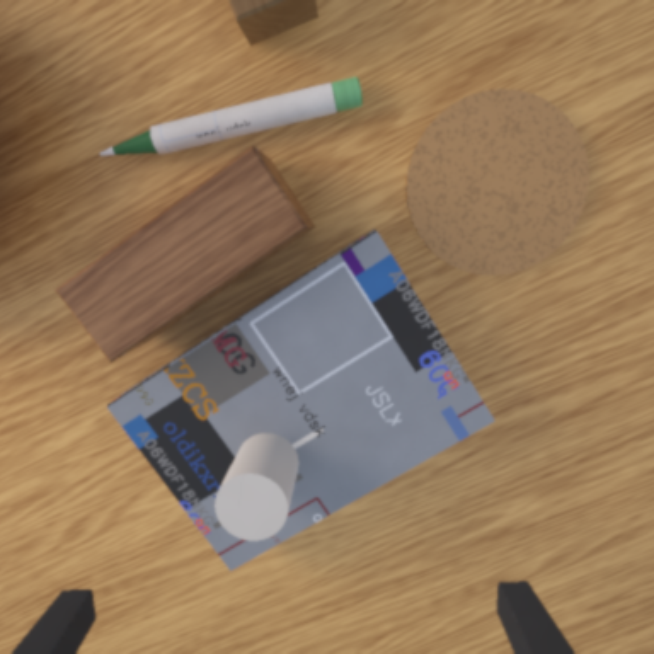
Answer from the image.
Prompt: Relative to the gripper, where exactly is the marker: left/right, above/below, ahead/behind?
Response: Left 0.035 metres; up 0.147 metres; forward 0.170 metres

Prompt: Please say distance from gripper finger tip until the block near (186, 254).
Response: 0.163 metres

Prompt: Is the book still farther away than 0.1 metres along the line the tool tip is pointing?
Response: Yes

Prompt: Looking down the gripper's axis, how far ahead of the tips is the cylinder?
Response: 0.099 metres

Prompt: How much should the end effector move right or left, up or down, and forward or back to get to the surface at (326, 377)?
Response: Right 0.007 metres; up 0.013 metres; forward 0.145 metres

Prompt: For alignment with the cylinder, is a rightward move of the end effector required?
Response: No

